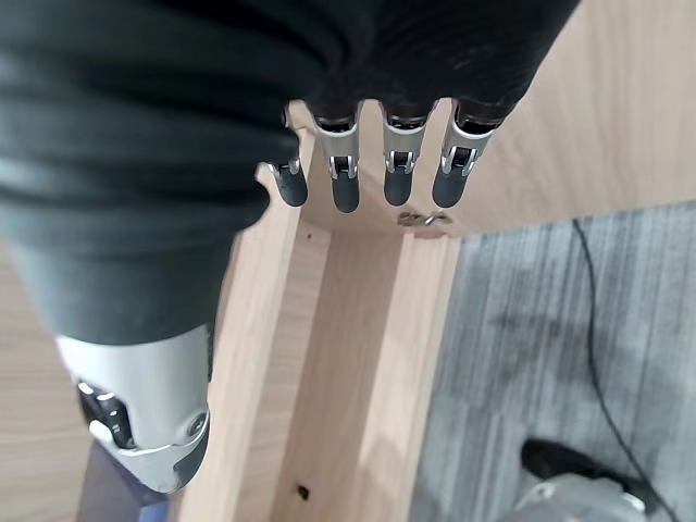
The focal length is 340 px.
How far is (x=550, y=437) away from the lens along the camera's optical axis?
0.581 metres

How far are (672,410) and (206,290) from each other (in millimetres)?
699

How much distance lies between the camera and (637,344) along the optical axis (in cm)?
52.8

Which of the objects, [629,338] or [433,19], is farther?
[629,338]

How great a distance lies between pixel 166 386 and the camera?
2.60 inches

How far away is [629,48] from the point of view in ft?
0.899

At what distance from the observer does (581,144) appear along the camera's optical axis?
398mm

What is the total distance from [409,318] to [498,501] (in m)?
0.364

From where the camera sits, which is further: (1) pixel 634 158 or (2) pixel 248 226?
(1) pixel 634 158

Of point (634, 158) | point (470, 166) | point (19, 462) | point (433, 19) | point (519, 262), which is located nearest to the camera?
point (433, 19)

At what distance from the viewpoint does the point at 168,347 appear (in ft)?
0.203

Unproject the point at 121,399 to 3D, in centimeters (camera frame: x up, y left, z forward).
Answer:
(-2.2, 3.9, 6.3)

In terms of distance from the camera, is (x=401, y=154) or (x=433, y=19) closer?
(x=433, y=19)

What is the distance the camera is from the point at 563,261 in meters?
0.616

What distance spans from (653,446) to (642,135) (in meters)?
0.444

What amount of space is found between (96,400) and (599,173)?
583mm

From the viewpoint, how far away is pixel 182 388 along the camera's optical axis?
2.72 inches

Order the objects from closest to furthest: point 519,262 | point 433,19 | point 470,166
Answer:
point 433,19 → point 470,166 → point 519,262

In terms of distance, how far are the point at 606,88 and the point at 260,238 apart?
0.410 meters

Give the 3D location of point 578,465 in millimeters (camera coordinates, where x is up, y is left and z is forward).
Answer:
(-301, -399, 546)

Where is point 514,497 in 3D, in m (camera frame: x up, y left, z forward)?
(-0.384, -0.324, 0.597)

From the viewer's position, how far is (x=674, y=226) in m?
0.523

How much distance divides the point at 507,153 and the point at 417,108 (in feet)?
1.286
